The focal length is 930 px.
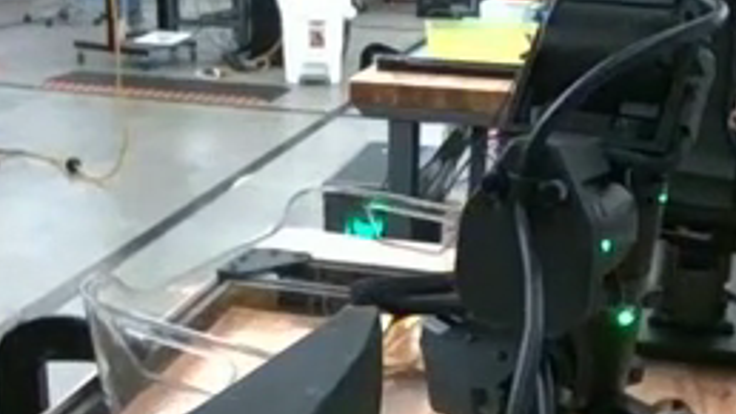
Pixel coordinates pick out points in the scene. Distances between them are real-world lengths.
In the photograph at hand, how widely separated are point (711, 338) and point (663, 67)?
340 millimetres

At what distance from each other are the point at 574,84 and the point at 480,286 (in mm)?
92

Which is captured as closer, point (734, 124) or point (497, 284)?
point (497, 284)

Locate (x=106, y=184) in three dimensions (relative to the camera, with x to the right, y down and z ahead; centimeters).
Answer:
(-103.7, -9.4, 390.3)

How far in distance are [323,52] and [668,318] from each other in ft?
15.699

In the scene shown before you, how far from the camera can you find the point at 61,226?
3.435 m

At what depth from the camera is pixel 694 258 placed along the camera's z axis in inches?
25.83

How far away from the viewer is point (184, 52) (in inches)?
228.20

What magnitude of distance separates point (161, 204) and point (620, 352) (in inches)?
132.28

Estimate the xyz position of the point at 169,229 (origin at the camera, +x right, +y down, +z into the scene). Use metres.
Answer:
(-0.686, 0.079, 3.391)

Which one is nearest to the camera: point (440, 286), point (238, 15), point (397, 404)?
point (397, 404)

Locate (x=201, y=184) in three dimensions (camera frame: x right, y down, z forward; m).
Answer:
(-0.665, -0.095, 3.899)

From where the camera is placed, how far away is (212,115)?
198.08 inches

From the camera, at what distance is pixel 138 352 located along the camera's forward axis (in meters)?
0.553

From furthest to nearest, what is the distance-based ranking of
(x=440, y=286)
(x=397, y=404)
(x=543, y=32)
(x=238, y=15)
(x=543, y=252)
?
1. (x=238, y=15)
2. (x=440, y=286)
3. (x=397, y=404)
4. (x=543, y=32)
5. (x=543, y=252)

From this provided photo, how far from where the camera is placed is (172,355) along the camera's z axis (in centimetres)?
57.1

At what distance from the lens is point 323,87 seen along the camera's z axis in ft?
17.689

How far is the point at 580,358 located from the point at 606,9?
161mm

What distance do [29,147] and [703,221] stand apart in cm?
413.8

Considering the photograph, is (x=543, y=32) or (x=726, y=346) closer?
(x=543, y=32)

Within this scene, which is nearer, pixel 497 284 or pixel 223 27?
pixel 497 284

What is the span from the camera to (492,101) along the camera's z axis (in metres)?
1.733

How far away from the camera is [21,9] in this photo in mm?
6149
